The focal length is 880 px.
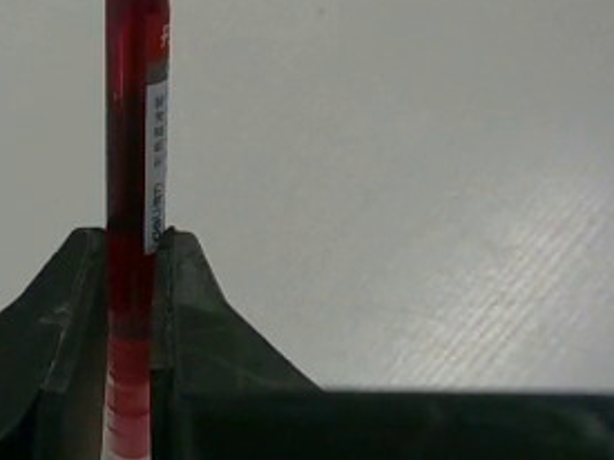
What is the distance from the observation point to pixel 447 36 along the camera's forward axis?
1.283ft

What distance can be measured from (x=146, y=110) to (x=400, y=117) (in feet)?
0.841

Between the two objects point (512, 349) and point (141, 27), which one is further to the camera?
point (512, 349)

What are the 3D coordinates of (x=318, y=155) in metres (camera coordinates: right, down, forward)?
(0.004, -0.031, 0.363)

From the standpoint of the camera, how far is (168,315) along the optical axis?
0.103 metres

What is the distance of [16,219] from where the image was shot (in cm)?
34.2

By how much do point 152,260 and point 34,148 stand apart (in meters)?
0.239

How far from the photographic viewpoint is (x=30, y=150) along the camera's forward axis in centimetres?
35.5

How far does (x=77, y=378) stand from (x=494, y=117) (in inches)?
11.99

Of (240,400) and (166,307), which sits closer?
(240,400)

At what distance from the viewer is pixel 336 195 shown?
0.357 meters

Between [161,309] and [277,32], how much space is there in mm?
297

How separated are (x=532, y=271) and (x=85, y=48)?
20.8 cm

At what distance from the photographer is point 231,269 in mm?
342

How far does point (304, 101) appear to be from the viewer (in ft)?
1.225

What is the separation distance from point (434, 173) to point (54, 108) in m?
0.161

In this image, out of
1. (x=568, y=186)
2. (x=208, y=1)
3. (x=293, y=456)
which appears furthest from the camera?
(x=208, y=1)

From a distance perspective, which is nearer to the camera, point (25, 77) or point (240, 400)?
point (240, 400)

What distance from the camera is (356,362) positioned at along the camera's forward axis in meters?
0.331

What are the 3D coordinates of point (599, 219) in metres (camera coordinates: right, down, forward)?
(0.111, -0.005, 0.360)

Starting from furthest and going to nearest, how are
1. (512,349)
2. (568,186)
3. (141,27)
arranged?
1. (568,186)
2. (512,349)
3. (141,27)

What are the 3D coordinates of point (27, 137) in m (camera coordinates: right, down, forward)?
(-0.118, -0.039, 0.357)

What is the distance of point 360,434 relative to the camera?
0.035 metres
